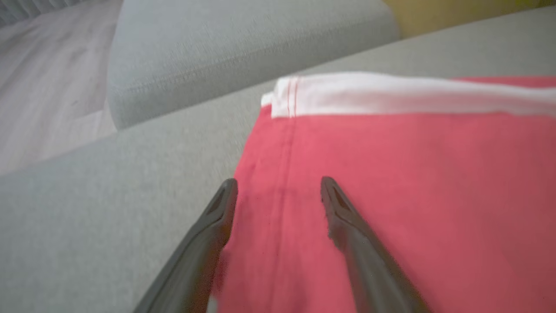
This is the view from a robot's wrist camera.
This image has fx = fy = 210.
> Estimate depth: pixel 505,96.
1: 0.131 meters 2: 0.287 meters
1
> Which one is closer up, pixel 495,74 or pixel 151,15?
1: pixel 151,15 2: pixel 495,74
2
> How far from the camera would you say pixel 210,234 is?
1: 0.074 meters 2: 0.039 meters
1
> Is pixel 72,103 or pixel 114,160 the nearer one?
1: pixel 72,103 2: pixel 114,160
2
